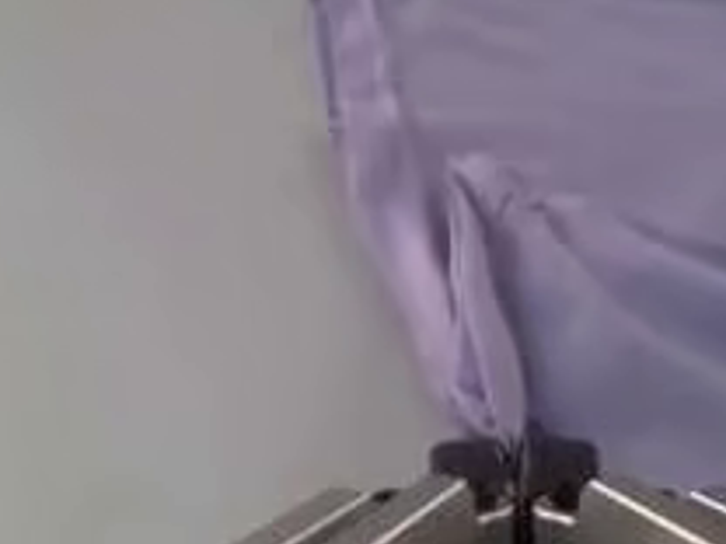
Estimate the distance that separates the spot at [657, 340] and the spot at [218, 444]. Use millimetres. ~103 millimetres
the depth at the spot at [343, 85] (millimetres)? ~344 millimetres
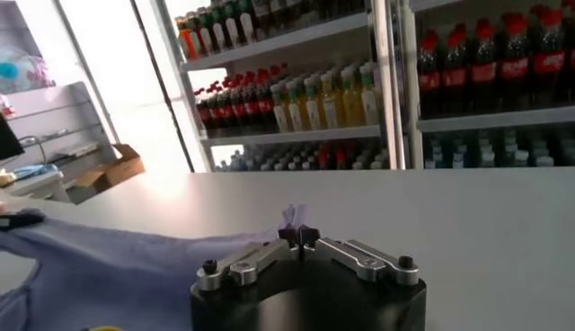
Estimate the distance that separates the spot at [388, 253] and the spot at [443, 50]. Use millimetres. ~776 millimetres
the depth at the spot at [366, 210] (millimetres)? ~432 millimetres
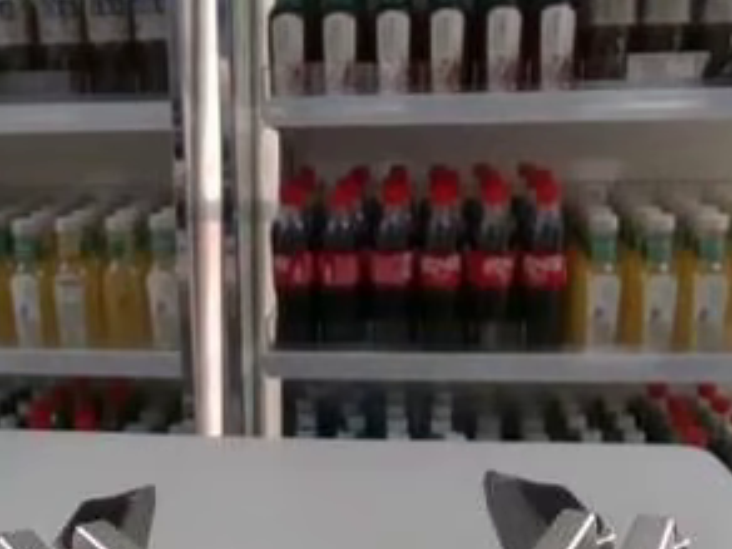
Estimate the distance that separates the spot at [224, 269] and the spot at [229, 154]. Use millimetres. ~158 millimetres
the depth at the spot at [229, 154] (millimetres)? ~1129 millimetres
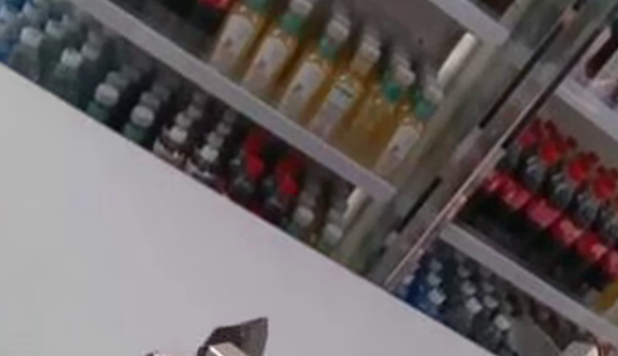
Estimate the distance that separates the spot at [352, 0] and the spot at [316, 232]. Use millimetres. ~507 millimetres
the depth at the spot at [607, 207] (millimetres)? ~1196 millimetres
